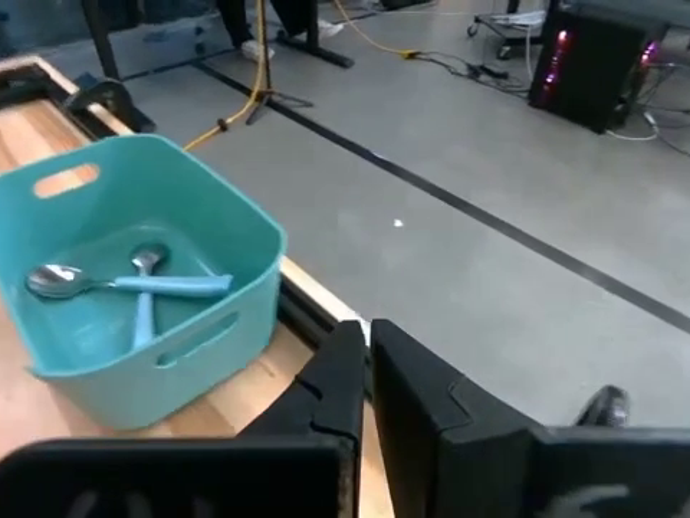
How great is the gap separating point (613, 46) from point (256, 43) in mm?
2084

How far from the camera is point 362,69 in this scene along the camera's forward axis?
3030mm

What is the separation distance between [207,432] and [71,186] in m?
0.225

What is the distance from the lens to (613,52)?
2.252 m

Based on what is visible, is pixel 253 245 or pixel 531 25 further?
pixel 531 25

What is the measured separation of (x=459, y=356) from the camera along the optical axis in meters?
1.346

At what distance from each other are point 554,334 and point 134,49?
3.243 meters

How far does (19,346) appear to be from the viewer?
0.301m

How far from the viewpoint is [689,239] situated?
1775mm

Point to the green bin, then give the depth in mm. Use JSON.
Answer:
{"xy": [128, 274], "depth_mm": 347}

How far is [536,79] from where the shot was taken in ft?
8.568

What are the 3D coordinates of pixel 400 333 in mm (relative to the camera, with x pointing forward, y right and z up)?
(96, 11, -15)

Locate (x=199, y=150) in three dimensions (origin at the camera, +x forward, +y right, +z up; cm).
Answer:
(222.6, -70.5, 52.3)

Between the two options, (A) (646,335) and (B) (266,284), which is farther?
(A) (646,335)

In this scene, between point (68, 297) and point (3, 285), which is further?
point (68, 297)

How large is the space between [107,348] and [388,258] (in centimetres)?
140.0

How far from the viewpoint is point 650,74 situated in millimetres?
2549

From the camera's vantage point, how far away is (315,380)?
73 mm
